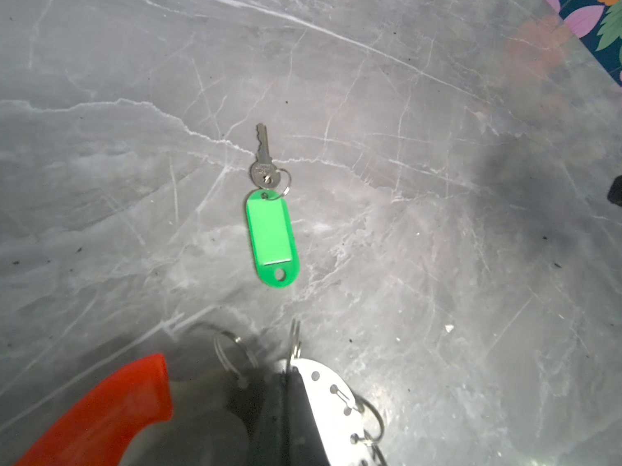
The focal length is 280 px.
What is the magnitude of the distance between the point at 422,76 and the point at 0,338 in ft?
0.961

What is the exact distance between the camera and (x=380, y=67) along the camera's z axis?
0.218 metres

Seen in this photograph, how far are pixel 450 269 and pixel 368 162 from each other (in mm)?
81

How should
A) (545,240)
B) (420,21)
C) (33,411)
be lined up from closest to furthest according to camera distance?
(33,411), (545,240), (420,21)

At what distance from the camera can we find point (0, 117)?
0.109 m

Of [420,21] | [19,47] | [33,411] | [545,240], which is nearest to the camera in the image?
[33,411]

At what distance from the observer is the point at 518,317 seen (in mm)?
188

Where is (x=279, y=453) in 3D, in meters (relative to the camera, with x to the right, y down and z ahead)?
(-0.007, 0.048, 0.063)

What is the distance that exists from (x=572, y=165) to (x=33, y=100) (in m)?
0.402

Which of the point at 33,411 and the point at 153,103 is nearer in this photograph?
the point at 33,411

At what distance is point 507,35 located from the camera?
31.9 cm

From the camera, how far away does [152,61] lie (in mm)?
145

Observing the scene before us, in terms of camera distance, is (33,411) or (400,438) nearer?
(33,411)

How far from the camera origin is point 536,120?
0.281 metres

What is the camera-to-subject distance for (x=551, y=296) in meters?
0.207

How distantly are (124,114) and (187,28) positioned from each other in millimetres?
70

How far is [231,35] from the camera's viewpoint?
0.565ft

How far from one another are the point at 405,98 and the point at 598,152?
238 mm

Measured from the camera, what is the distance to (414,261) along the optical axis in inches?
6.71

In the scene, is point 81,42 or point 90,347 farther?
point 81,42

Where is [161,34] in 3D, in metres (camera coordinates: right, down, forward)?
(-0.087, -0.107, 0.153)

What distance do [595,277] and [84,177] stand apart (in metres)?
0.347

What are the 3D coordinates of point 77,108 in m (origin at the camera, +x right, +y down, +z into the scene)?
(-0.111, -0.056, 0.123)
